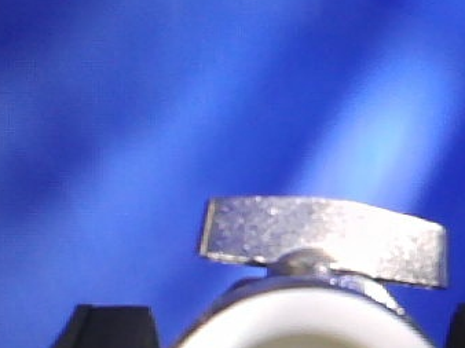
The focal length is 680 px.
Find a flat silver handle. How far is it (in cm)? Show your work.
Position in the image: (326, 241)
Endpoints: (203, 221), (446, 252)
Span in the image = sqrt((446 - 203)^2 + (252 - 221)^2) = 245 px
Real span ≈ 4.5 cm
Depth = focal length * real span / span in the image = 680 * 4.5 / 245 = 12.5 cm
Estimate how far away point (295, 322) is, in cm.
9.0
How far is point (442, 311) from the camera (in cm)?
31.3
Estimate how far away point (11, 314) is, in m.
0.292
